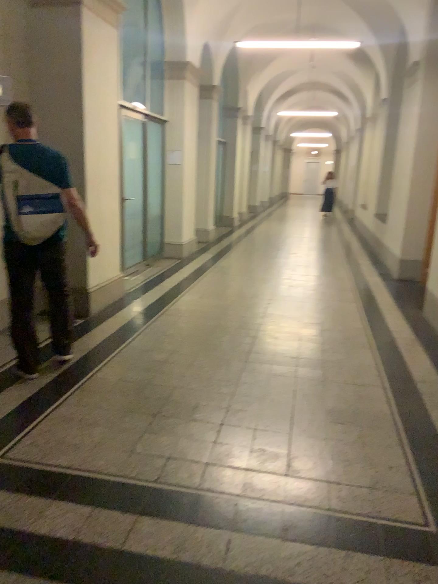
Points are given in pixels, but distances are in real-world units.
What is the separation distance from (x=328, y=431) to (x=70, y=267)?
2.77 meters

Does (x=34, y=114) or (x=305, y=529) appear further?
(x=34, y=114)

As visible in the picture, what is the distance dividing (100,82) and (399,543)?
432cm

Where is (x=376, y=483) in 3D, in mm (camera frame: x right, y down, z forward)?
(763, 955, 2336)

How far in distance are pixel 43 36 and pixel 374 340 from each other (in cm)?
403

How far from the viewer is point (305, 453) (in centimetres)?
256

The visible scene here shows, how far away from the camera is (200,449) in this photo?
8.39 feet

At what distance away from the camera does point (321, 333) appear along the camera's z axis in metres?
4.48

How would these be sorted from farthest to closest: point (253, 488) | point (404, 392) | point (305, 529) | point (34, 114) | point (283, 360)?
point (34, 114), point (283, 360), point (404, 392), point (253, 488), point (305, 529)

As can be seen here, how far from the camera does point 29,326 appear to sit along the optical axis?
136 inches

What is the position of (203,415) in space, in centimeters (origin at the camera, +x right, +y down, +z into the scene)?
(-9, 78, 293)

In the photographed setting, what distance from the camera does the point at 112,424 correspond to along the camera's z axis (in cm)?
278

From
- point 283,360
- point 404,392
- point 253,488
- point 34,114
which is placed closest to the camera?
point 253,488

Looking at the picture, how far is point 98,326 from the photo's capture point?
4375 millimetres

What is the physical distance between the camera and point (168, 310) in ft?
16.2

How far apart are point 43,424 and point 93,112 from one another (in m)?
2.99

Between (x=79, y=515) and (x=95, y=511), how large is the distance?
7cm

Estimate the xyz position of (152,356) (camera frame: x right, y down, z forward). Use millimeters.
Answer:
(-515, 555, 3824)

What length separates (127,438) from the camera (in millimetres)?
2639

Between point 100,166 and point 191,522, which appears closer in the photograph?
point 191,522

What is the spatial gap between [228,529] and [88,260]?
3.31 metres

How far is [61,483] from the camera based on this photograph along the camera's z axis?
2246mm
